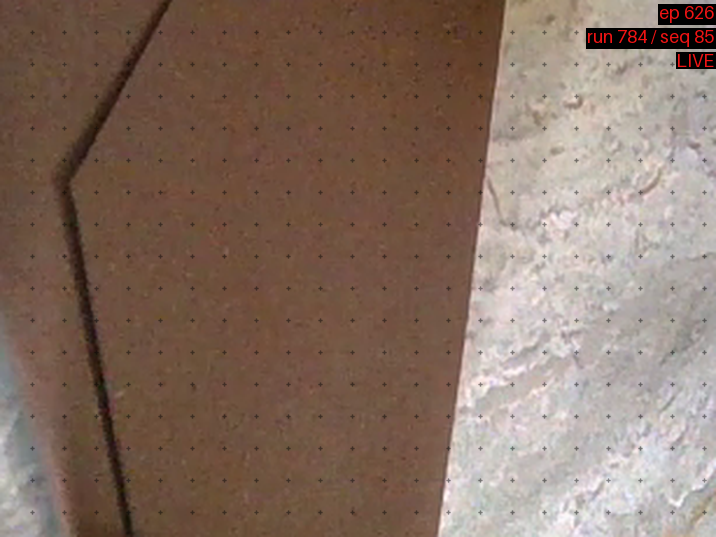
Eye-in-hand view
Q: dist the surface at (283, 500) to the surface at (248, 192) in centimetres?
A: 2.8 centimeters
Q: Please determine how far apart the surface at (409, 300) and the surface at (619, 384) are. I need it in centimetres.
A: 4.6 centimeters
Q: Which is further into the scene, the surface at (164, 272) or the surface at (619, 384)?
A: the surface at (619, 384)
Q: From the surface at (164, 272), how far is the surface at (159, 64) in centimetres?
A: 1.6 centimeters
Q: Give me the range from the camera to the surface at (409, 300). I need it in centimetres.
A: 9.1 centimeters
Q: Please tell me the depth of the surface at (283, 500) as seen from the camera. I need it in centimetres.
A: 8.2 centimeters
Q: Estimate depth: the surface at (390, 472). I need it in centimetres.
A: 9.1 centimeters
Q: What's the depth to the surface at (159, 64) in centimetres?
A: 7.0 centimeters
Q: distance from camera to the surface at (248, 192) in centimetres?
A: 7.6 centimeters
